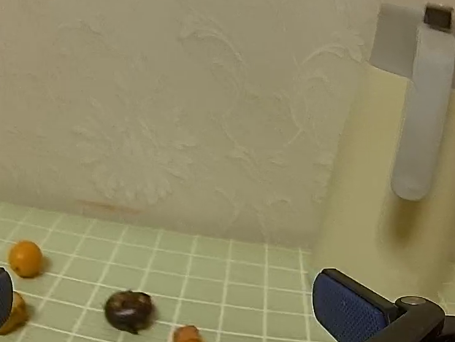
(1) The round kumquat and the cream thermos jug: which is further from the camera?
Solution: The round kumquat
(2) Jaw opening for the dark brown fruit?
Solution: 4.3 centimetres
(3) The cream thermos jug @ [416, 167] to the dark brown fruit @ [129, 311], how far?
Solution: 23.7 centimetres
